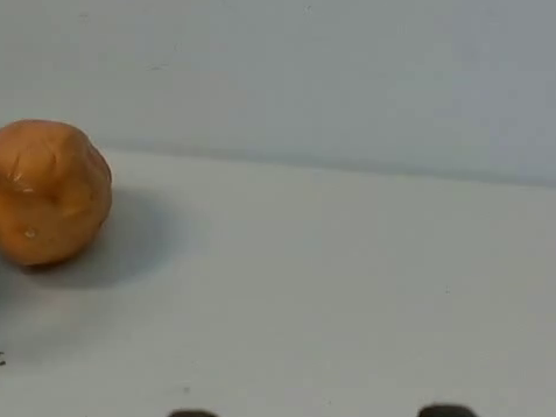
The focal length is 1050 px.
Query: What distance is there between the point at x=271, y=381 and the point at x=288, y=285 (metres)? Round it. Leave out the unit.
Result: 0.08
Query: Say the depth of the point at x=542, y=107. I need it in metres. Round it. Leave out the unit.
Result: 0.61
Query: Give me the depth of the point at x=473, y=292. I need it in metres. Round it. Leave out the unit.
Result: 0.51
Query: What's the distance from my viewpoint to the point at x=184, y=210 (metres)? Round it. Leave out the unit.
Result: 0.57
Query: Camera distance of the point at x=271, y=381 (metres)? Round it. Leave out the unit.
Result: 0.44
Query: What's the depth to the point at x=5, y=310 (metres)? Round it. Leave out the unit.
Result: 0.48
